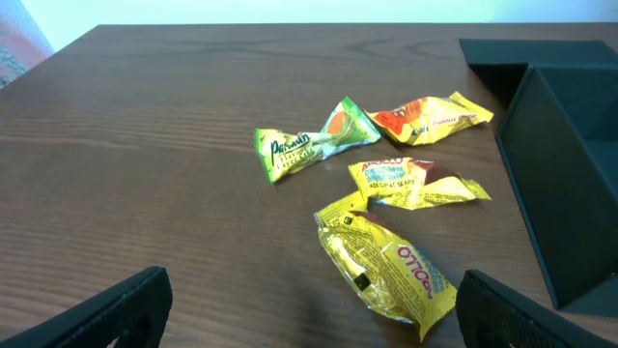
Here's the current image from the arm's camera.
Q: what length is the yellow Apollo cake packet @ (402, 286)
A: 10.4 centimetres
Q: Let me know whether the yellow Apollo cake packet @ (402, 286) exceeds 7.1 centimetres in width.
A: nope
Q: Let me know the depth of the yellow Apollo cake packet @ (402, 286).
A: 19.8 centimetres
